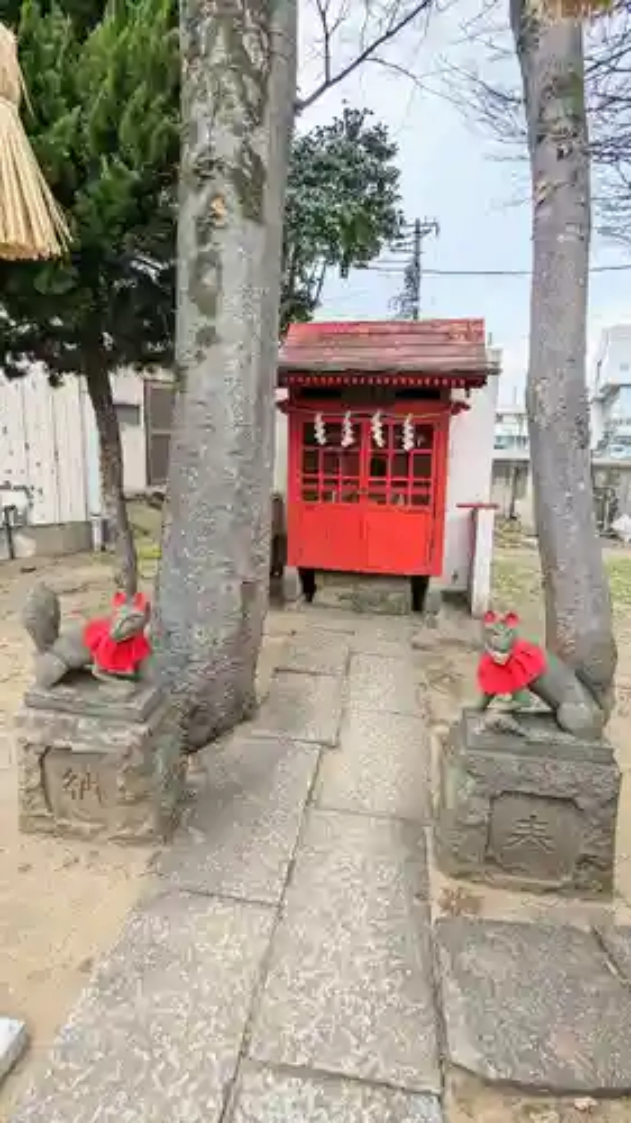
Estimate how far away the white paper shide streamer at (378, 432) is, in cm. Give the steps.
Opposite edges: (375, 411), (379, 448)
Real size ≈ 39.1 cm
Size in the image = √((379 − 375)² + (448 − 411)²) = 37 px
Focal length ≈ 620 px
Distance from the camera = focal length × real size ÷ size in the image = 620 × 39.1 ÷ 37 = 655.2 cm
